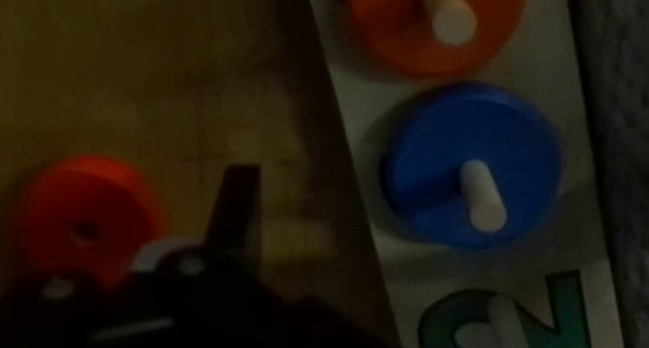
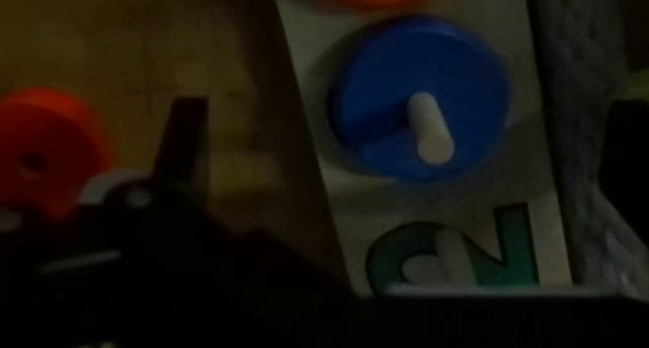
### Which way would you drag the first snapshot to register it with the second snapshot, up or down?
up

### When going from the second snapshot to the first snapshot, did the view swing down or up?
up

